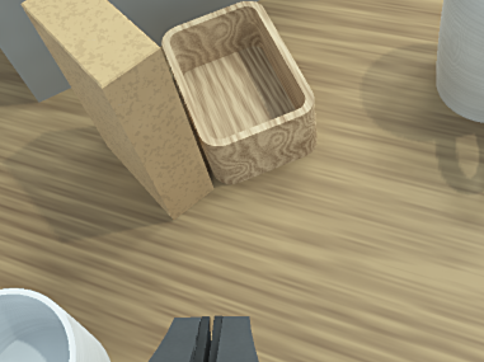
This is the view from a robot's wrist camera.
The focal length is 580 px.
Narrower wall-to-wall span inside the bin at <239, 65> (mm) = 56
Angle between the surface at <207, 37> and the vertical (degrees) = 0
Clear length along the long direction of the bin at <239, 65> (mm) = 89
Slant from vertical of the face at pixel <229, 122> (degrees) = 90
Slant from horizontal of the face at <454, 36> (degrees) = 88
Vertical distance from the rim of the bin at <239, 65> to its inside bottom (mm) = 34
